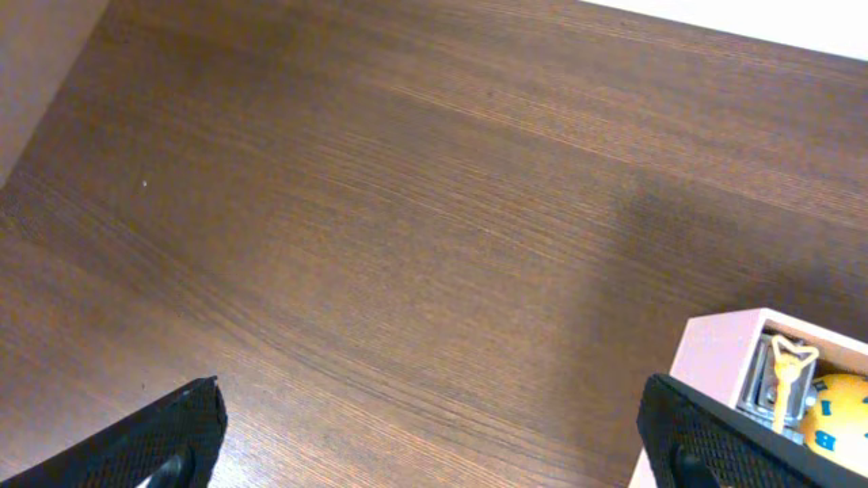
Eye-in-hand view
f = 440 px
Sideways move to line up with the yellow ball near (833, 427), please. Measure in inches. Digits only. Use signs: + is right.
+9.7

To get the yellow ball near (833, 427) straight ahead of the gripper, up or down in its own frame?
down

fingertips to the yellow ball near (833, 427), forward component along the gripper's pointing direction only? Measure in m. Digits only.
0.121

